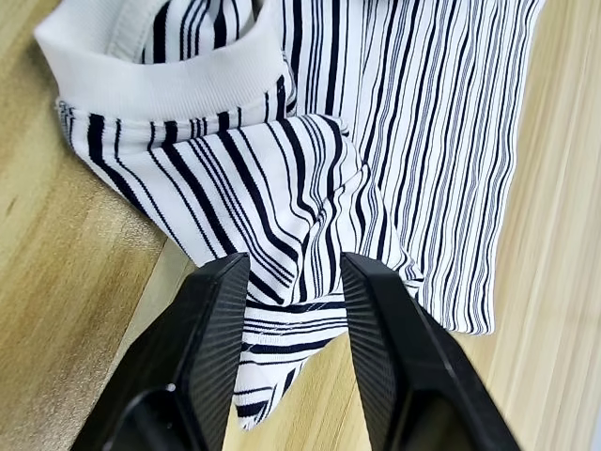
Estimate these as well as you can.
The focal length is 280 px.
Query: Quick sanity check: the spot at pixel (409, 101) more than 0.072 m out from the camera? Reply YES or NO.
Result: YES
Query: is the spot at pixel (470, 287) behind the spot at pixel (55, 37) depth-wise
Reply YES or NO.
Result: YES
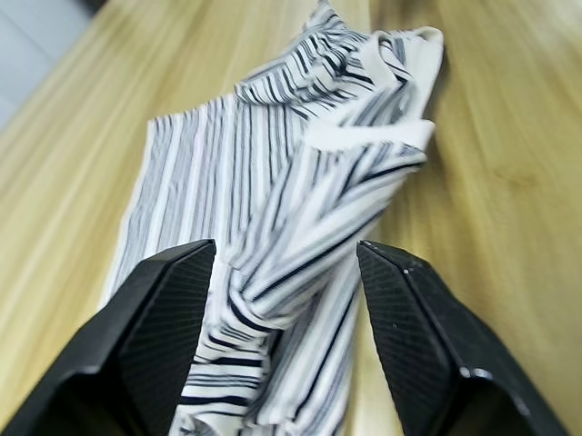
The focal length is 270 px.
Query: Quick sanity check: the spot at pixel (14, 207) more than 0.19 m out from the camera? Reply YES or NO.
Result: YES
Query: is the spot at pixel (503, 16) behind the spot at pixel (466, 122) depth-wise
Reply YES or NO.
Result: YES
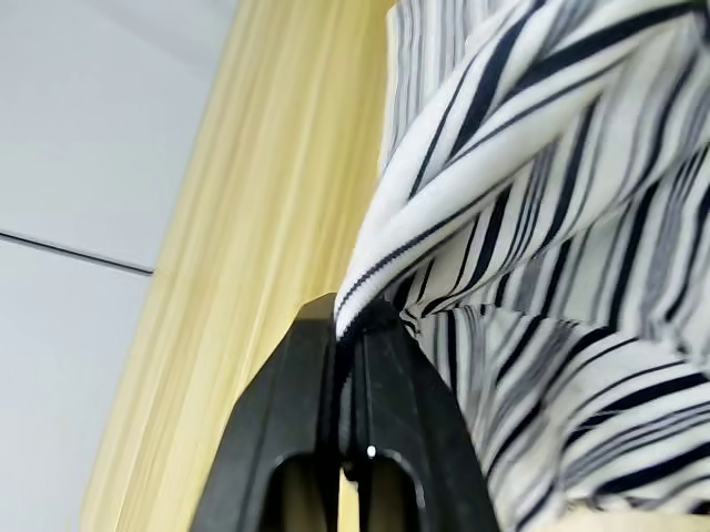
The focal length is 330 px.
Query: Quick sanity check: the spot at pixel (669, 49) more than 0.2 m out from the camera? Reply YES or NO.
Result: NO
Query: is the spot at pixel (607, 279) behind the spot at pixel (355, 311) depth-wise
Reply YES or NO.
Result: YES
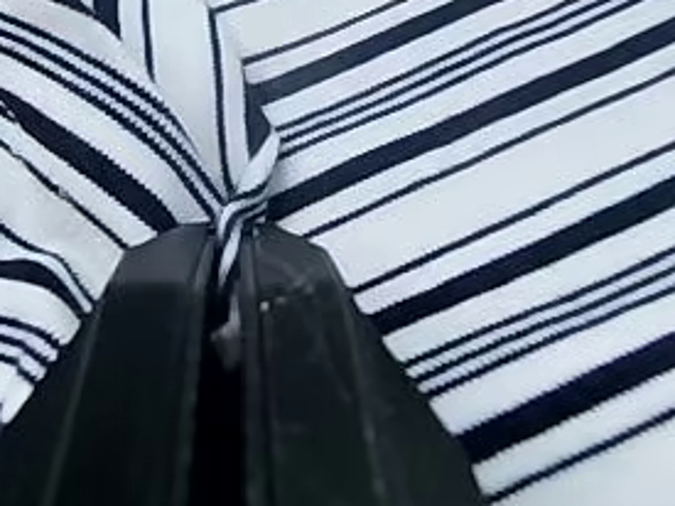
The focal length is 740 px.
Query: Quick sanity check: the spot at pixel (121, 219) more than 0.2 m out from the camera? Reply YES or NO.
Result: NO
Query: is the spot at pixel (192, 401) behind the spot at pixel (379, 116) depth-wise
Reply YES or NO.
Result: NO
